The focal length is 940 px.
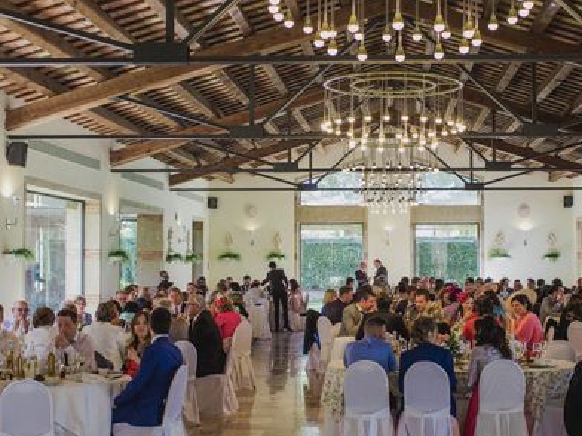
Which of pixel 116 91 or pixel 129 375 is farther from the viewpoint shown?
pixel 116 91

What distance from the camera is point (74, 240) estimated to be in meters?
16.8

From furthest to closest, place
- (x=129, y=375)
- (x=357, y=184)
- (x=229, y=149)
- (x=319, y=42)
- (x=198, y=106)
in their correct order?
(x=357, y=184) → (x=229, y=149) → (x=198, y=106) → (x=129, y=375) → (x=319, y=42)

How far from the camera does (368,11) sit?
42.5 ft

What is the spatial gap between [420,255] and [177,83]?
12697 mm

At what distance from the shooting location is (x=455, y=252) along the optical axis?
25.6m

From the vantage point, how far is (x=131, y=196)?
19072mm

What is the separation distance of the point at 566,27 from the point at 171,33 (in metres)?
6.28

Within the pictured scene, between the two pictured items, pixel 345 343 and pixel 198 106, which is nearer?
pixel 345 343

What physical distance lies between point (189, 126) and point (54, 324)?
925 cm

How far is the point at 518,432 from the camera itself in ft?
22.4

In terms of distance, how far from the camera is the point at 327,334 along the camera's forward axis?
11.3m

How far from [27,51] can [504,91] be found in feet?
30.1

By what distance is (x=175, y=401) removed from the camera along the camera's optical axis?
662 centimetres

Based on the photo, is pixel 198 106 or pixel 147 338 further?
pixel 198 106

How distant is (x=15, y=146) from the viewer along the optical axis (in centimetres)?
1284

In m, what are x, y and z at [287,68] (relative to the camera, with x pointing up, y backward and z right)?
(2.56, -16.21, -0.06)

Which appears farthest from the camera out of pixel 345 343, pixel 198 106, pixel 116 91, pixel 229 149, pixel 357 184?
pixel 357 184

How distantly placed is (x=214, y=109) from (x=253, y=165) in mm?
6411

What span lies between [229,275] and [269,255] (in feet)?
4.75

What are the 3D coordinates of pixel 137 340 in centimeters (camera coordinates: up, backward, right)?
(-101, -789, -127)

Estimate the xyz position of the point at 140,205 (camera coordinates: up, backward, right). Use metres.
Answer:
(0.26, -19.66, -3.10)

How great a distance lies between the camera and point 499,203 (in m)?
25.3
